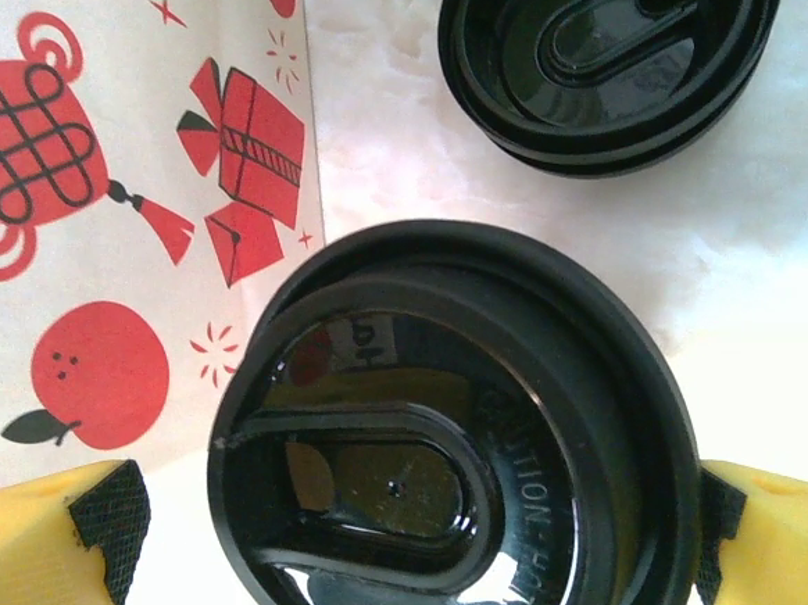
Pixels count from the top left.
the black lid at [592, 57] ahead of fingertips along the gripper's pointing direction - 4.3 in
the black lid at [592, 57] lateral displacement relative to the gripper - 2.2 in to the right
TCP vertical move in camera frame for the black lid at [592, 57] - up
